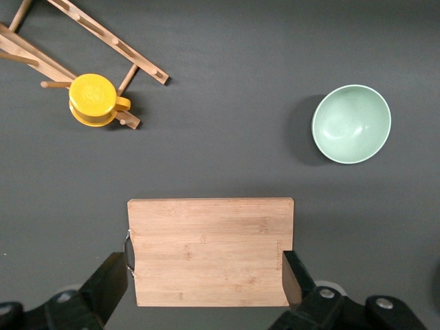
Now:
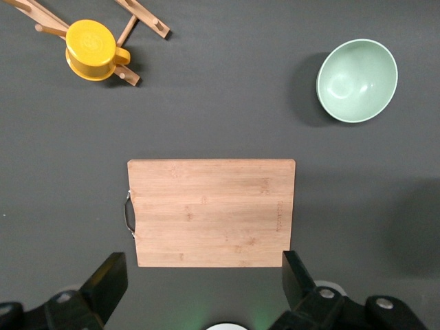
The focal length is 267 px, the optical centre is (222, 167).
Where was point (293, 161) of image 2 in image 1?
[291, 200]
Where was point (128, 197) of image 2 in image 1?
[128, 236]
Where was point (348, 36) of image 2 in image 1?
[341, 80]
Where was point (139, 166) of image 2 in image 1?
[138, 205]
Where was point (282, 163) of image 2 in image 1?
[280, 202]
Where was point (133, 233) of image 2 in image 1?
[133, 272]
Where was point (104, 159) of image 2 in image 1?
[105, 199]
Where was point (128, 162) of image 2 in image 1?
[128, 202]
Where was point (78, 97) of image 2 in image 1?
[80, 140]
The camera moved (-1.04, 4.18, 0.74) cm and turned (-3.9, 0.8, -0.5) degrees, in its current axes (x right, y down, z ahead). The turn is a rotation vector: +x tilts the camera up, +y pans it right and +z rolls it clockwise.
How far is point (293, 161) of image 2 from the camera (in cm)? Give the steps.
Match in image 1: (291, 200)
Lens distortion: small
With the camera's turn undone = (291, 200) rotated by (3.9, -0.8, 0.5) degrees = (286, 182)
Shift in y = 182 − 161 = 21 px
Pixels from centre = 182 − 167 = 15 px
Depth = (focal length × move down − pixels from centre × move ahead) ÷ shift = (267 × 4.18 − 15 × 0.74) ÷ 21 = (1116.06 − 11.1) ÷ 21 = 1104.96 ÷ 21 = 52.6 cm
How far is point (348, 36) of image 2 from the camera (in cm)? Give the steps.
Match in image 1: (341, 80)
Lens distortion: small
With the camera's turn undone = (341, 80) rotated by (3.9, -0.8, 0.5) degrees = (340, 61)
Shift in y = 61 − 36 = 25 px
Pixels from centre = 61 − 167 = -106 px
Depth = (focal length × move down − pixels from centre × move ahead) ÷ shift = (267 × 4.18 − (-106) × 0.74) ÷ 25 = (1116.06 − (-78.44)) ÷ 25 = 1194.5 ÷ 25 = 47.8 cm
